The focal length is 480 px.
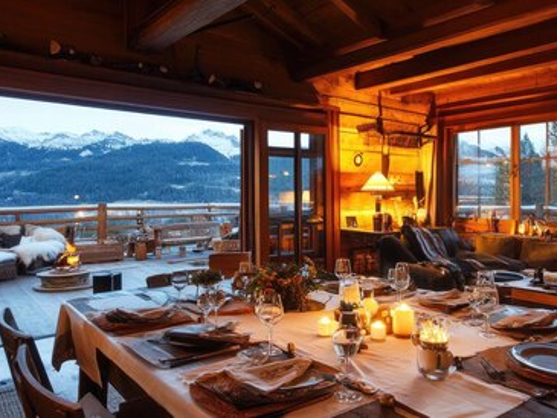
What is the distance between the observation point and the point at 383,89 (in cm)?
616

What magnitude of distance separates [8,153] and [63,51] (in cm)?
836

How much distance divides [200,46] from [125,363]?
3.84 m

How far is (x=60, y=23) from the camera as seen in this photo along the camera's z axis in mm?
4114

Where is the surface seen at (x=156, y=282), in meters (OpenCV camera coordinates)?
(-0.71, 0.44, 2.91)

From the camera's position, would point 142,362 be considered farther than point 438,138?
No

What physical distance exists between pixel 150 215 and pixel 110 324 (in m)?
8.40

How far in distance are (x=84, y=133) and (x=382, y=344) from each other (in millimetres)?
11795

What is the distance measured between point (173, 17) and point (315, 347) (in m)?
2.83

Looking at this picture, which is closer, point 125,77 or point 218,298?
point 218,298

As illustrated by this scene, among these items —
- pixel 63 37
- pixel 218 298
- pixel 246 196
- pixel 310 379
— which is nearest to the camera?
pixel 310 379

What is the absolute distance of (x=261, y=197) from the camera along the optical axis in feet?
17.1

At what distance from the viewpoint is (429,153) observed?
6.97 metres

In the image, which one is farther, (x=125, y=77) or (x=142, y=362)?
(x=125, y=77)

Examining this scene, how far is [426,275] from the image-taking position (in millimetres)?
4318

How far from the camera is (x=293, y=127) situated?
17.9ft

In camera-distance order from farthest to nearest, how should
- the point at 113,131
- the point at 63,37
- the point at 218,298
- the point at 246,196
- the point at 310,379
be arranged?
the point at 113,131, the point at 246,196, the point at 63,37, the point at 218,298, the point at 310,379

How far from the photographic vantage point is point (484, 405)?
1.12 meters

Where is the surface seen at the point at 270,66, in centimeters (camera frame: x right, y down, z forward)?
(-7, -158, 535)

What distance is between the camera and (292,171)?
5.61 metres

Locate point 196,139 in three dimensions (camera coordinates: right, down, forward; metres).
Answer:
(-2.09, -1.79, 12.66)

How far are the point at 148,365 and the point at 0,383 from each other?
244cm

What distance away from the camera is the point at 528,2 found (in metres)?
3.35
